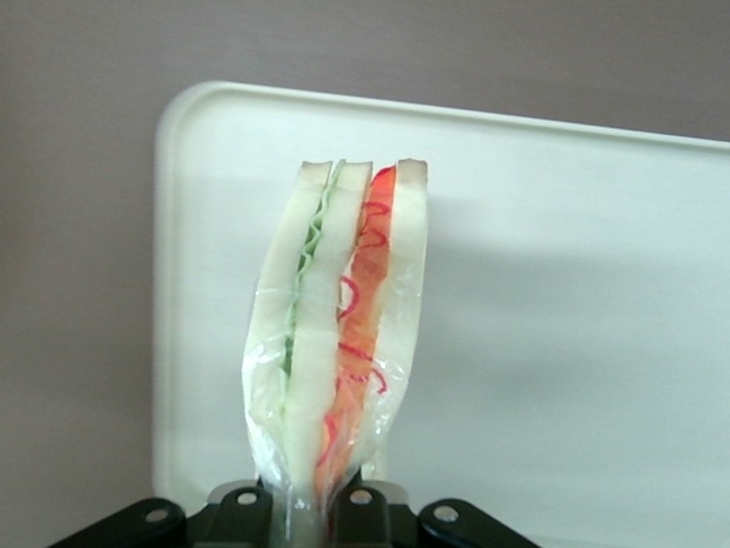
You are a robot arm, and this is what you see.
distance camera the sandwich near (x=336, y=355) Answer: It's about 0.134 m away.
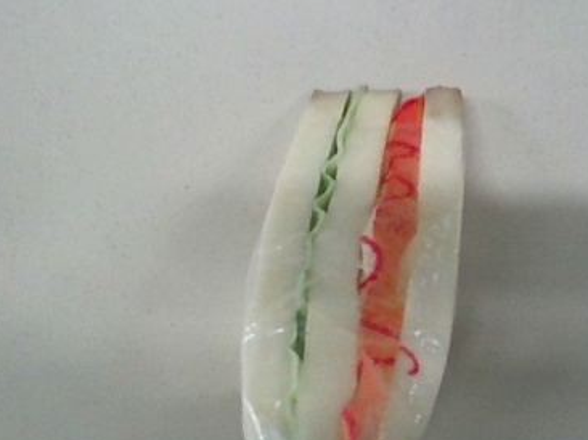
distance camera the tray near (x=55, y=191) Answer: It's about 0.214 m away.
